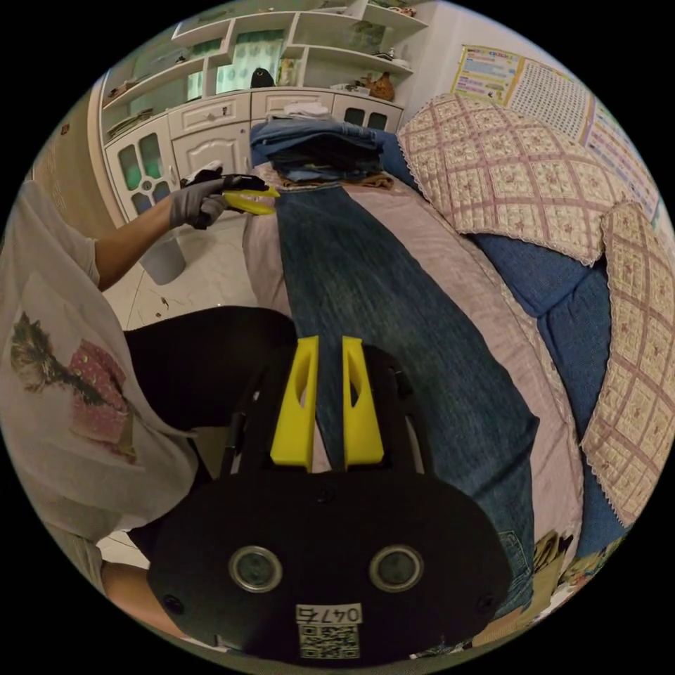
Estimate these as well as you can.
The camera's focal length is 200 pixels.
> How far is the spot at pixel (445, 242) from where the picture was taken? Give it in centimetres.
I'd say 66.0 centimetres.
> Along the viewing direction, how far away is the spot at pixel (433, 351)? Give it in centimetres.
Depth: 40.0 centimetres.
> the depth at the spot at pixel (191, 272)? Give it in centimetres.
142.0 centimetres or so.
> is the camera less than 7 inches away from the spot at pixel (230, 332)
no
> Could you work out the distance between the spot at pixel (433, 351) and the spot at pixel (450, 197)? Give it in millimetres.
They're about 823 millimetres apart.
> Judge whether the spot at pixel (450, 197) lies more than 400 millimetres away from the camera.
yes
